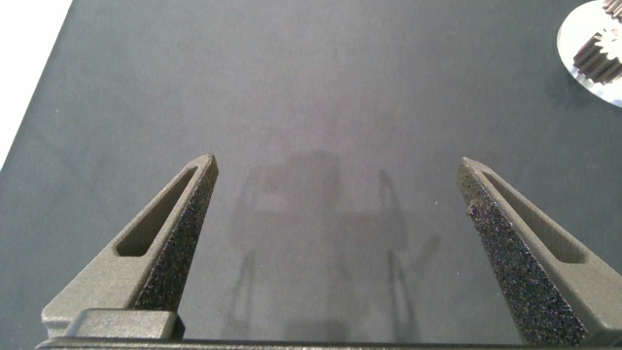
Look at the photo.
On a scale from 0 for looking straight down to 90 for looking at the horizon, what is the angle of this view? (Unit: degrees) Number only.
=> 23
